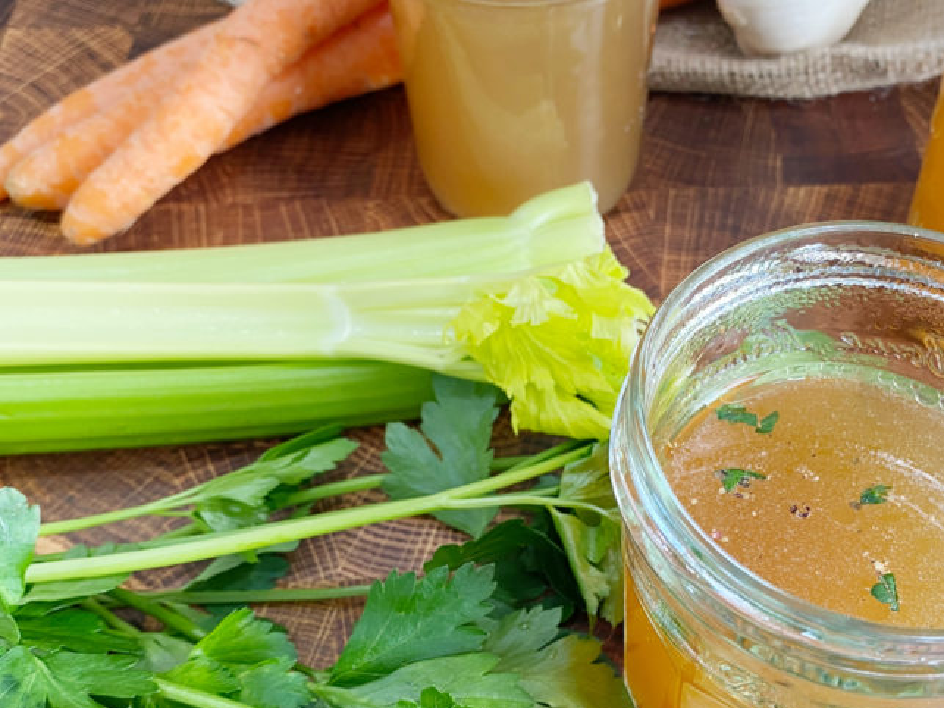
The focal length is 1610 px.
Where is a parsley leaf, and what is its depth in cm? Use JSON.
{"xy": [439, 676], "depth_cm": 28.1}
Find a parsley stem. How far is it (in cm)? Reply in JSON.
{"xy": [260, 533], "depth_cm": 30.3}
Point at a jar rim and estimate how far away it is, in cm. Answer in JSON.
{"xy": [814, 614], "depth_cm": 23.2}
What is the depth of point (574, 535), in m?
0.301
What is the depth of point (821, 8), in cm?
40.2
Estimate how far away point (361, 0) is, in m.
0.410
